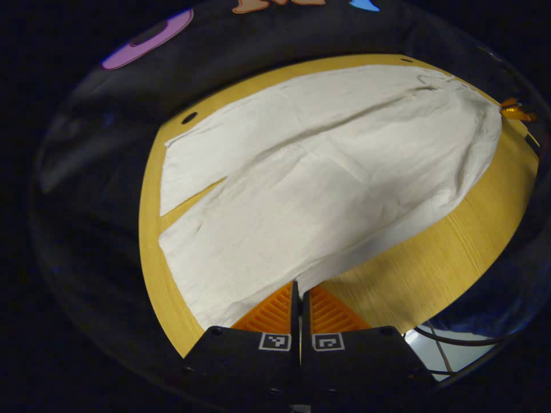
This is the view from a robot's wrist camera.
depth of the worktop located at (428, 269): 11.4 centimetres
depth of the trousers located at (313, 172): 18.6 centimetres
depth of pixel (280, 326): 8.4 centimetres
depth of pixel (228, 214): 20.0 centimetres
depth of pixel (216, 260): 18.0 centimetres
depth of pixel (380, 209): 15.0 centimetres
